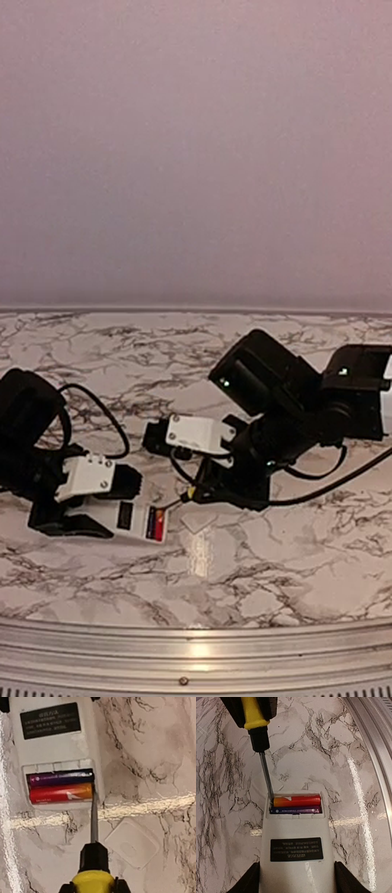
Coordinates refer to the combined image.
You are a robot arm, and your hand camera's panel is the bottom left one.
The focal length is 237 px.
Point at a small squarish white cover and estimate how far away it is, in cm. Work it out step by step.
Location: (131, 843)
Edge pixels: (121, 857), (146, 828)
Span in pixels = sqrt((146 - 121)^2 + (857 - 828)^2) = 38 px
Actual span: about 3.8 cm
Depth = focal length * actual span / span in pixels = 237 * 3.8 / 38 = 23.7 cm
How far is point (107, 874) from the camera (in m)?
0.089
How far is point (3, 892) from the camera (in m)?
0.214
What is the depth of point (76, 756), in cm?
14.0
